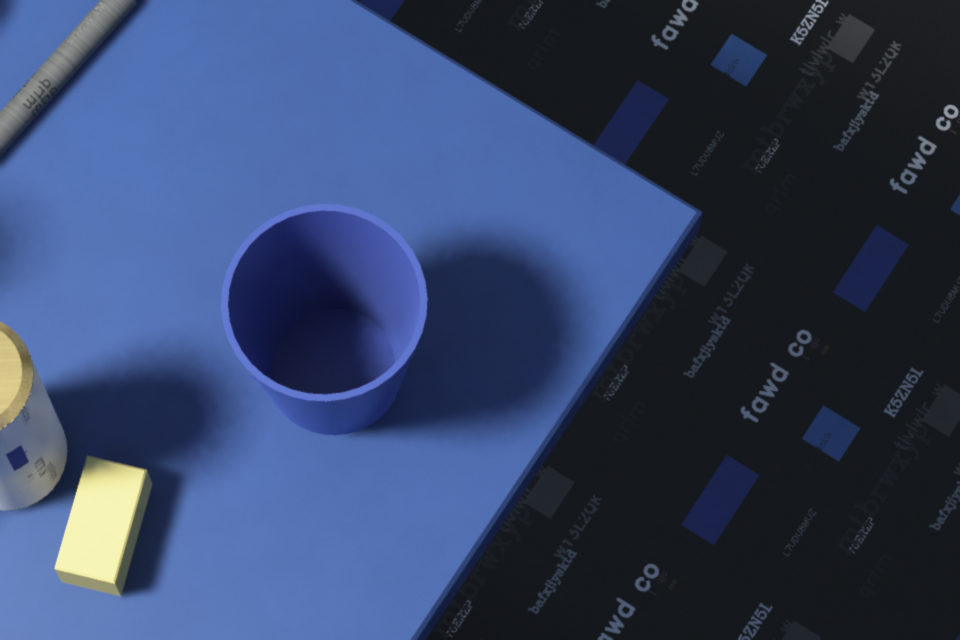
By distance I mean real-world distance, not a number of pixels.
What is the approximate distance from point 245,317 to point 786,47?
997 millimetres

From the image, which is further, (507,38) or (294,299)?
(507,38)

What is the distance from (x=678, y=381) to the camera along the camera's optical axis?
2.413 m

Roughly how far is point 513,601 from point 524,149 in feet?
2.518

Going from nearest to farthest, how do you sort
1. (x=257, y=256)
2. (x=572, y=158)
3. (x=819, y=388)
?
(x=257, y=256)
(x=572, y=158)
(x=819, y=388)

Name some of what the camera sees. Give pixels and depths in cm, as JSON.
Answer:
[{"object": "block", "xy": [103, 525], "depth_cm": 157.0}]

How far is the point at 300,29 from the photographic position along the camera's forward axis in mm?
1666

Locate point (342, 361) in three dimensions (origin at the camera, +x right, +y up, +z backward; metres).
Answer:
(-0.062, -0.019, -1.616)

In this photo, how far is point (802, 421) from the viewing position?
240.5 centimetres

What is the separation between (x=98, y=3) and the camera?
165.8 cm

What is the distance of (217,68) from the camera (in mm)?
1661

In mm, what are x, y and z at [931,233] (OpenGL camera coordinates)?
(307, 59, -2442)

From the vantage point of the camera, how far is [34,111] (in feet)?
5.395

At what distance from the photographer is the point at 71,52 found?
1649 mm

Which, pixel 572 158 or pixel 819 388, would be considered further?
pixel 819 388

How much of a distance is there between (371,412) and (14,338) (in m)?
0.173

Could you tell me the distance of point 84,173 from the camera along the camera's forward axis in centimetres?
164.6

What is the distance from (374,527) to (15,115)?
252mm
